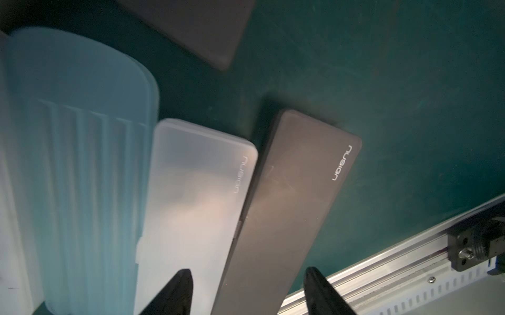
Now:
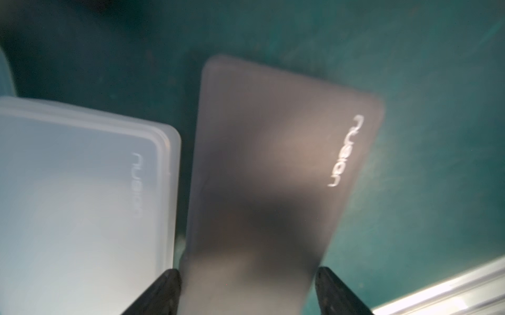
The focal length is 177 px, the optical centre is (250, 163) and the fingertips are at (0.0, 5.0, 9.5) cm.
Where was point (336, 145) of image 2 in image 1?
[338, 158]
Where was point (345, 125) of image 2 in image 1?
[343, 149]
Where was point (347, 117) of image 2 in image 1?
[344, 146]
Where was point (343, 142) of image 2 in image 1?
[341, 157]
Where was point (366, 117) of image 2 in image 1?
[353, 147]
